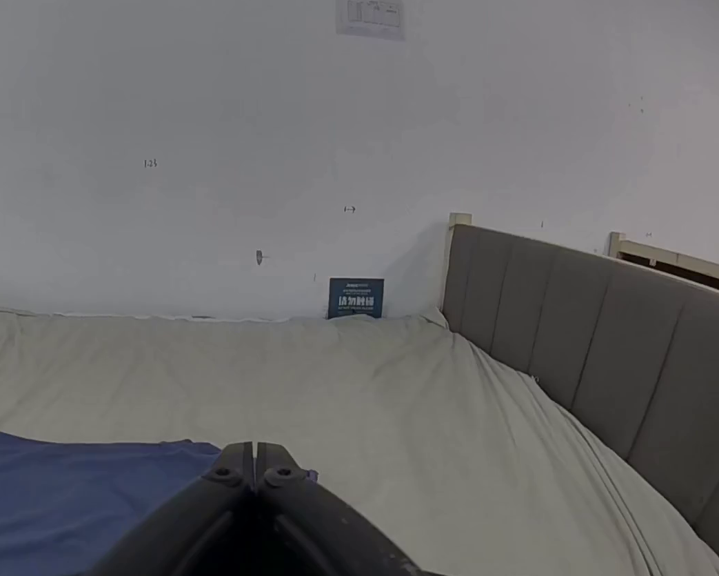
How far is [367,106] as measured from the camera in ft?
3.69

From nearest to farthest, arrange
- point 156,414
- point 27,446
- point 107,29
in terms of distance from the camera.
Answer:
1. point 27,446
2. point 156,414
3. point 107,29

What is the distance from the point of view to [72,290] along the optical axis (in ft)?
3.31

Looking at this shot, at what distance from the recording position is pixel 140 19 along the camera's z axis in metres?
0.87

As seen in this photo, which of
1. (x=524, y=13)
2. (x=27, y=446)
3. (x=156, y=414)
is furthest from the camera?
(x=524, y=13)

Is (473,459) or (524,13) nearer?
(473,459)

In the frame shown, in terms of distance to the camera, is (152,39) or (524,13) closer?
(152,39)

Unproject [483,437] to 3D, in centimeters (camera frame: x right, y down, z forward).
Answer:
(21.1, 23.8, 60.1)

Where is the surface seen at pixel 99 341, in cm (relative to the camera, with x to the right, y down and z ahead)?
(-62.5, 13.7, 80.0)

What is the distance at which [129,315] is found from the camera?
1079mm

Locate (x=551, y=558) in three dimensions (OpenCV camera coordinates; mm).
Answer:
(246, 308, 363)

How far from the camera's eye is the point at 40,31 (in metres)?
0.77

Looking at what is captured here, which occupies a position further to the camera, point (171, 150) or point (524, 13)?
point (524, 13)

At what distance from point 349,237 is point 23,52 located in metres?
1.26

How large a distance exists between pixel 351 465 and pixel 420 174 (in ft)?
3.10

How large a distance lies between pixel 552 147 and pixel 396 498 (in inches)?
52.57

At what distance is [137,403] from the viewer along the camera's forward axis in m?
0.58

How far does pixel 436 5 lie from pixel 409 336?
1078 millimetres

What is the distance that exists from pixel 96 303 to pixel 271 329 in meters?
0.59

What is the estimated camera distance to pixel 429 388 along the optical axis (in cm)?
75.3

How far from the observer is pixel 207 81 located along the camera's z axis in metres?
0.98

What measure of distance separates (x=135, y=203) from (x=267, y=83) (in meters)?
0.54

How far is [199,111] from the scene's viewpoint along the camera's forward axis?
1.00 metres
